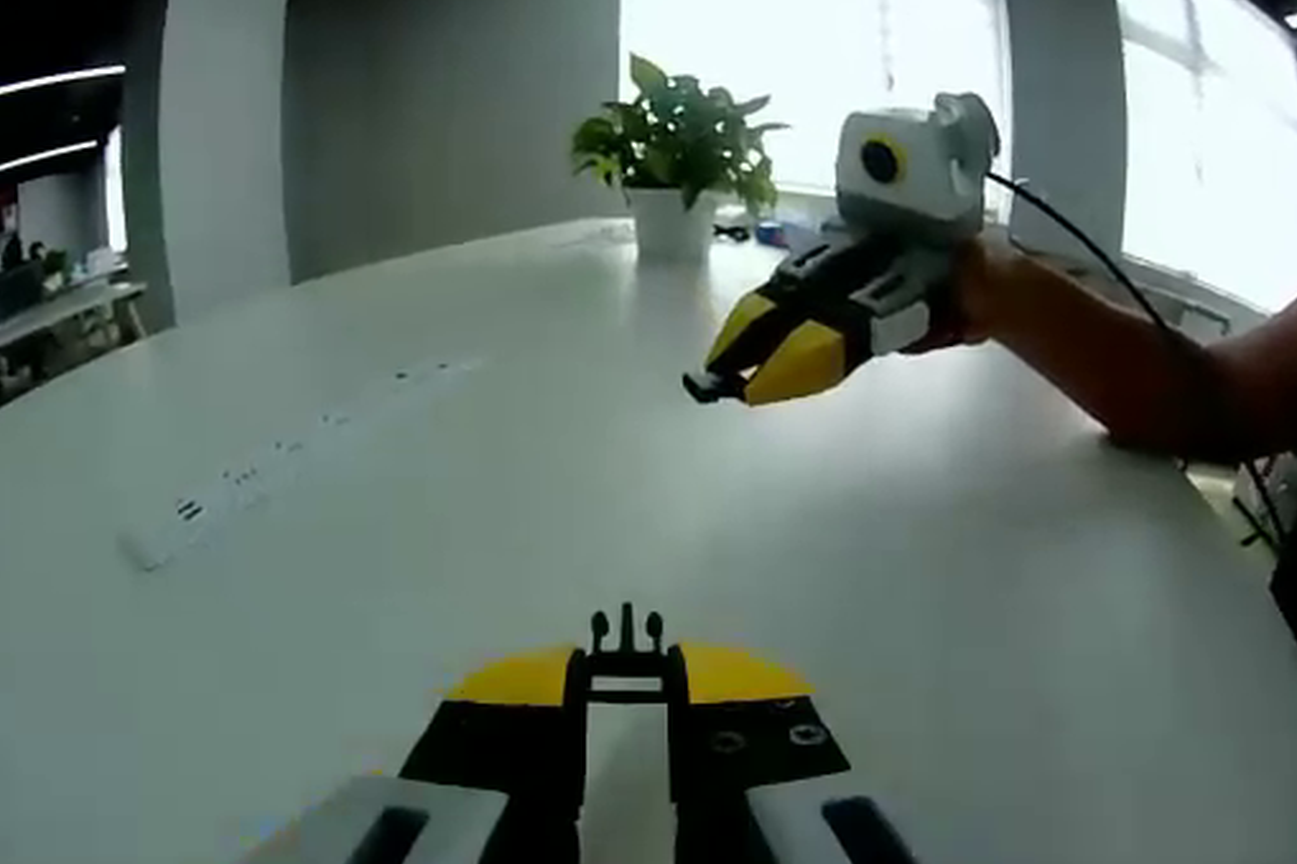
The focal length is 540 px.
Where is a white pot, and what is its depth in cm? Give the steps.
Location: (673, 233)
Edges: (635, 225), (712, 225)
Apparent size = 712 - 635 = 77 px
True size ≈ 12.9 cm
Depth = focal length × true size / apparent size = 540 × 12.9 / 77 = 90.5 cm
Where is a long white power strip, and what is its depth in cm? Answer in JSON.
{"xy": [187, 526], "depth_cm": 20.0}
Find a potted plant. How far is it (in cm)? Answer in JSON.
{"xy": [679, 149], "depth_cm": 77.0}
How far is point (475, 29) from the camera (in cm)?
207.1
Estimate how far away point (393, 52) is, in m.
2.22
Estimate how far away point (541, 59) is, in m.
2.05
